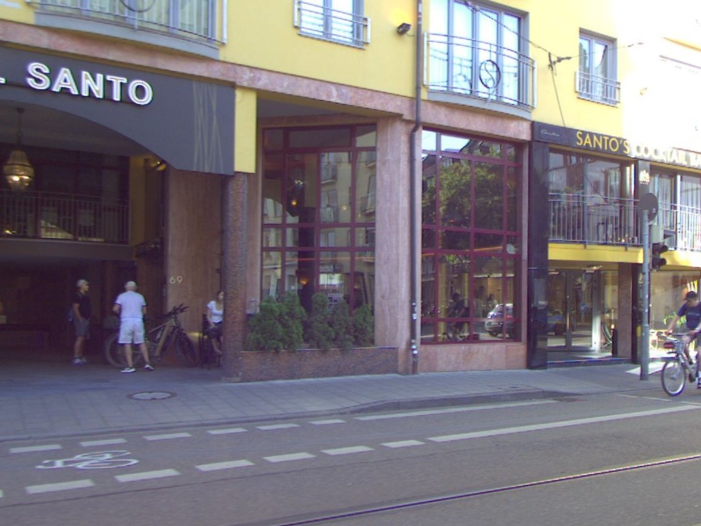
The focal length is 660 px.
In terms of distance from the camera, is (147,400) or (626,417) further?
(147,400)

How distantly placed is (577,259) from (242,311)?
9.70m

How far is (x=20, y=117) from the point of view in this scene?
47.3 feet

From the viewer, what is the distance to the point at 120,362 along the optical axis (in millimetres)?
13142

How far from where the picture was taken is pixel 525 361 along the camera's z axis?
14619mm

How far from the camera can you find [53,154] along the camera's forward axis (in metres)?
18.7

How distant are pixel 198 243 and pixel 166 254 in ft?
2.50

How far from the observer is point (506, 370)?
43.7ft

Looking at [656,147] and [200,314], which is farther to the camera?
[656,147]

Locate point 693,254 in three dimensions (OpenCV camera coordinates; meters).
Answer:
(8.81, -0.20, 16.81)

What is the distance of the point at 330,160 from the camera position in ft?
61.1

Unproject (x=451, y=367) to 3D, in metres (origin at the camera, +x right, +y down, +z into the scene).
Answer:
(2.05, 2.04, 13.31)

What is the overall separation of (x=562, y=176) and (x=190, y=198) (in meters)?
8.70

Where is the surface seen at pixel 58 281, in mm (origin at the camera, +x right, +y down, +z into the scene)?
(-11529, 713, 26310)

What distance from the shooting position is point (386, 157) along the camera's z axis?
43.1 ft

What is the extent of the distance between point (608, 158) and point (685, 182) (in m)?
3.11

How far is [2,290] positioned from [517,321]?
75.2 feet

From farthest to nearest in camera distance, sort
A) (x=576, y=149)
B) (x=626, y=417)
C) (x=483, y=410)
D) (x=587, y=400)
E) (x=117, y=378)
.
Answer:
(x=576, y=149) > (x=117, y=378) > (x=587, y=400) > (x=483, y=410) > (x=626, y=417)

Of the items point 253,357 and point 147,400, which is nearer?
point 147,400

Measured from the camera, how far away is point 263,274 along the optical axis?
1567 centimetres

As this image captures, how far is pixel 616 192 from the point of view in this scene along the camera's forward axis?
54.8 ft

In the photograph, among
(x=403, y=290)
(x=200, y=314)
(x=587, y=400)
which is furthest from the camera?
(x=200, y=314)

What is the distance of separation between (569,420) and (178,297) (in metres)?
9.18
